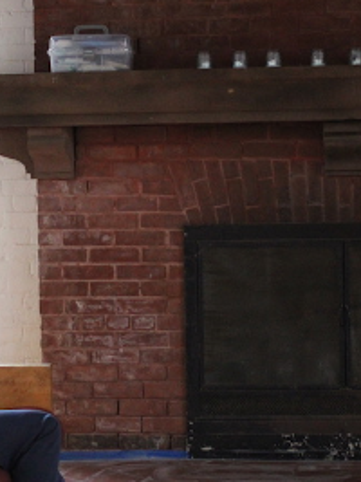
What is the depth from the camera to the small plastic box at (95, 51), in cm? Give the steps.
Edges: (47, 50), (132, 48)
Real span parallel to the image plane ≈ 36.1 cm
Apparent span = √((132 − 47)² + (50 − 48)²) = 85 px
Focal length ≈ 940 px
Distance from the camera = focal length × real span / apparent span = 940 × 36.1 / 85 = 399.2 cm
